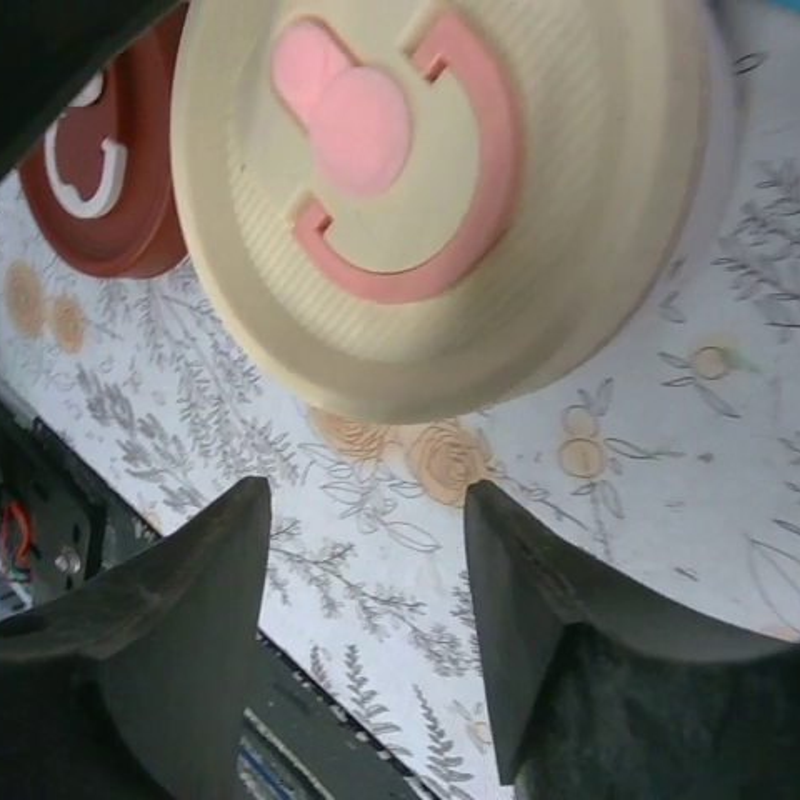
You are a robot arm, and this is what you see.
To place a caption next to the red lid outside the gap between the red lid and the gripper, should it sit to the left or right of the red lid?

Left.

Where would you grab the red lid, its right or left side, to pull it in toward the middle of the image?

Right.

